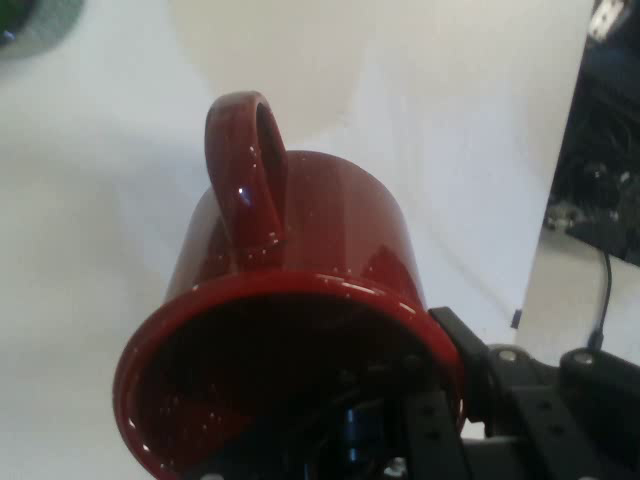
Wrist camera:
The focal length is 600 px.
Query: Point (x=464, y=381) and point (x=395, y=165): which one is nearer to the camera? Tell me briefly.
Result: Looks like point (x=464, y=381).
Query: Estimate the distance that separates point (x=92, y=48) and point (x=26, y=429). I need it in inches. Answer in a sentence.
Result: I get 9.5 inches.
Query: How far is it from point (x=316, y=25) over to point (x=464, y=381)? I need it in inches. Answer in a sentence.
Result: I'd say 9.5 inches.
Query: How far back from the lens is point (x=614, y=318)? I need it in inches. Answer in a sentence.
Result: It's about 38.2 inches away.
